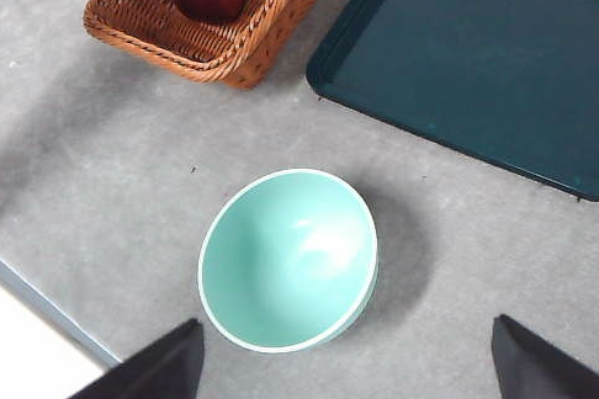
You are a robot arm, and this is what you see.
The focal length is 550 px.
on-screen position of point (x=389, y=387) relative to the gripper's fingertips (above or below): below
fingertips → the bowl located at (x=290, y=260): 274 mm
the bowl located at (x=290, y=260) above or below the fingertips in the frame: above
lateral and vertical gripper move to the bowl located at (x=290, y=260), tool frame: left 41 mm, then down 109 mm
